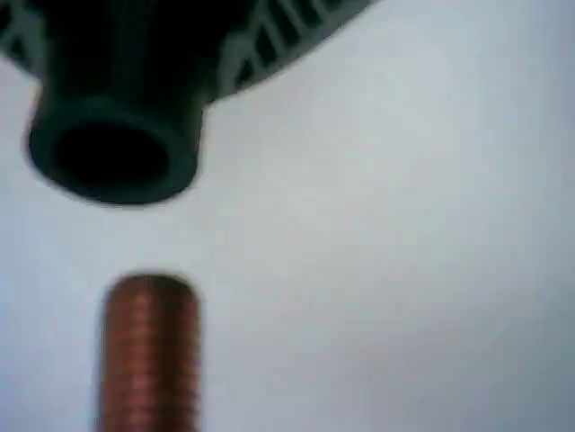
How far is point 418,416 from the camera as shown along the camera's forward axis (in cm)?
21.6

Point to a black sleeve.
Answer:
(113,148)

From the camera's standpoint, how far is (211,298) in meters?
0.245

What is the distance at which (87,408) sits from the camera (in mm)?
197

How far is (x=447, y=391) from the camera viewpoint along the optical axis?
226mm

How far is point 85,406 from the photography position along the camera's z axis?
0.198 meters
